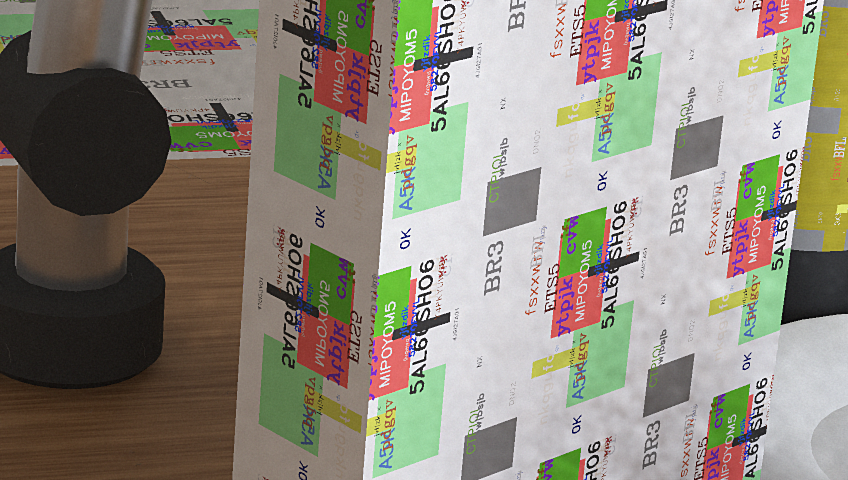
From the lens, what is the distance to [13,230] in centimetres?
123.0

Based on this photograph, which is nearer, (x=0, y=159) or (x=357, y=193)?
(x=357, y=193)

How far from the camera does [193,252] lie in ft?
4.011

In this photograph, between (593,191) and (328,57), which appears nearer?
(328,57)

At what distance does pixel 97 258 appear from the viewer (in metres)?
1.089

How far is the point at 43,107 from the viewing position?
104.9cm

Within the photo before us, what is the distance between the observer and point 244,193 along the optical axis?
128.8 centimetres

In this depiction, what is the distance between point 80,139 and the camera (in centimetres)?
105.8

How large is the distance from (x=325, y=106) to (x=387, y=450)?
0.106 m

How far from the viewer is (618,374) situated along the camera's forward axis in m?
0.942

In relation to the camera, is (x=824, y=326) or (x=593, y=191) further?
(x=824, y=326)

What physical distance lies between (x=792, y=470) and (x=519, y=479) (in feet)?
0.537

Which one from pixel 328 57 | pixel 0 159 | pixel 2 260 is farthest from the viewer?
pixel 0 159

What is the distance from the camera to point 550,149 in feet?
2.892

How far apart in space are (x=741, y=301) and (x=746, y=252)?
18 mm

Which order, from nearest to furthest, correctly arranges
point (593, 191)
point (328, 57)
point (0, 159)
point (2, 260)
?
point (328, 57)
point (593, 191)
point (2, 260)
point (0, 159)

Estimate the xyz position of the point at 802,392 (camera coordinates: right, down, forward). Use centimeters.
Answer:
(14.4, 5.8, 111.9)

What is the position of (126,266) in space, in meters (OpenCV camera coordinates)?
(-0.112, 0.010, 1.108)

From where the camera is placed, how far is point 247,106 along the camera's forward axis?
373.8cm

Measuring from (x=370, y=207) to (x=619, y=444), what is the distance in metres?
0.157

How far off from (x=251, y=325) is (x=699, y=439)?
176mm

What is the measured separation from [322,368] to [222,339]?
0.275 m

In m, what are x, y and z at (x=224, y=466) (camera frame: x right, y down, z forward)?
(-0.071, 0.080, 1.045)
